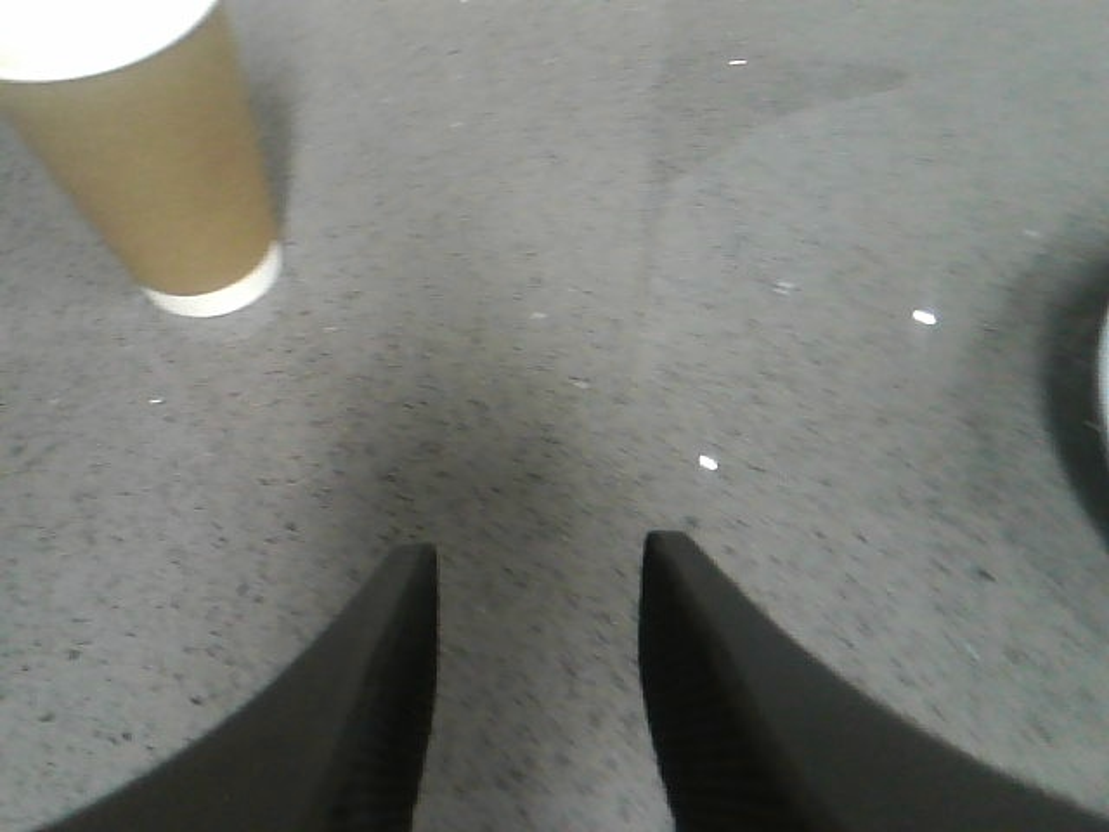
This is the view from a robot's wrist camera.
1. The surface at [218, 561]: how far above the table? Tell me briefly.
The surface at [218, 561] is 0 inches above the table.
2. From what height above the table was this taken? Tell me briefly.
The camera is 11 inches above the table.
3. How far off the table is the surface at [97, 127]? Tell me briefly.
Relative to the table, the height of the surface at [97, 127] is 4 inches.
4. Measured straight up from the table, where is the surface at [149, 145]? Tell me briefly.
Relative to the table, the height of the surface at [149, 145] is 4 inches.
